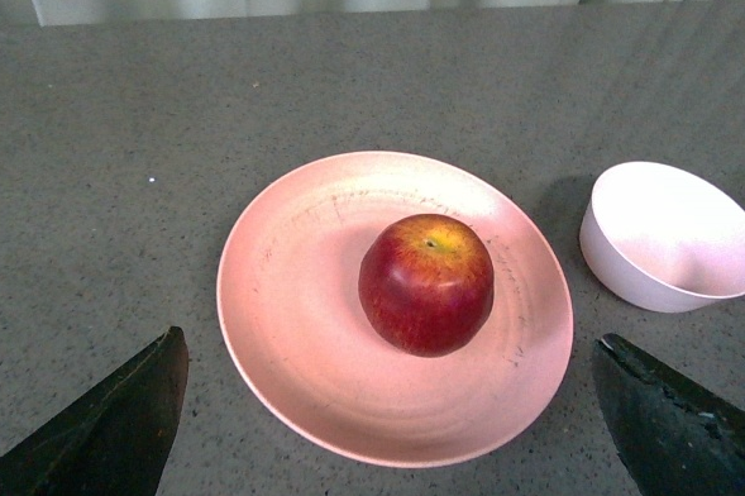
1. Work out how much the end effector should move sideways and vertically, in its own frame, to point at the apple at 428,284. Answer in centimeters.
right 3.8 centimeters, down 8.4 centimeters
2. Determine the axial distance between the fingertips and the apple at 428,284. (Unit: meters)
~0.144 meters
